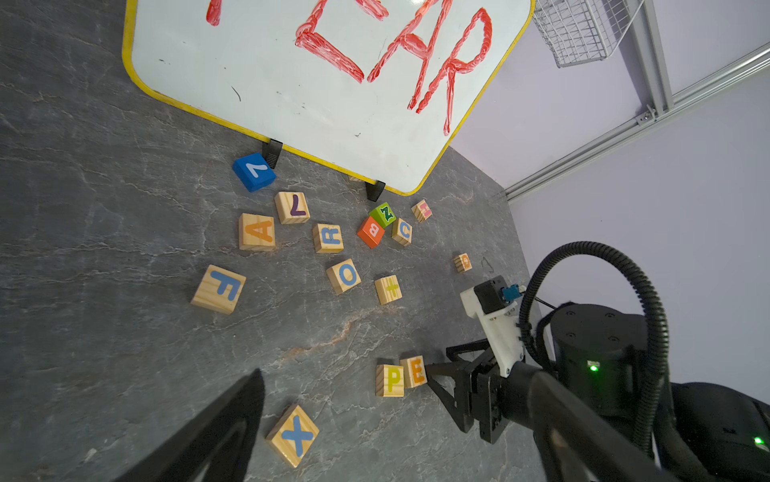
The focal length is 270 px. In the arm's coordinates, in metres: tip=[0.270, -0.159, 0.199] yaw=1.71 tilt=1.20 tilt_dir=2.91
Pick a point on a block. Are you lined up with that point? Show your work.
Block: at (256, 231)
Going straight down, the gripper lands at: (225, 411)
Offset right in the image: about -0.021 m (as if seen from straight overhead; perspective puts the point's pixel right of the landing spot)
Offset up in the image: about 0.141 m
Image right, in the arm's axes = (cos(yaw), sin(yaw)) = (cos(1.71), sin(1.71)) = (-0.139, 0.990)
Image up, in the arm's axes = (-sin(yaw), cos(yaw)) = (-0.990, -0.139)
Move = offset right * image right + offset up * image up = -0.021 * (-0.139, 0.990) + 0.141 * (-0.990, -0.139) = (-0.137, -0.040) m
Target = tip + move = (0.270, -0.159) + (-0.137, -0.040) = (0.133, -0.199) m
Distance to move = sqrt((-0.137)^2 + (-0.040)^2) = 0.143 m
Lined up (within 0.02 m)? 0.143 >= 0.02, so no
